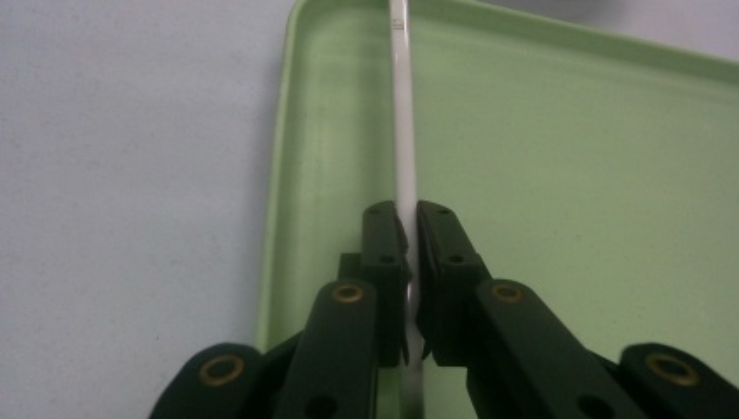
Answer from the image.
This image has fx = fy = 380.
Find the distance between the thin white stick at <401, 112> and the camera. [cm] 11.5 cm
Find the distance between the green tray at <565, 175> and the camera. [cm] 14.6 cm
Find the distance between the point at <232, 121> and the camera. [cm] 12.3 cm
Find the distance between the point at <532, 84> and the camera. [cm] 16.1 cm
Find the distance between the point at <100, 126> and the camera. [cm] 11.0 cm
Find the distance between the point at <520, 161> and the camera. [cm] 14.2 cm
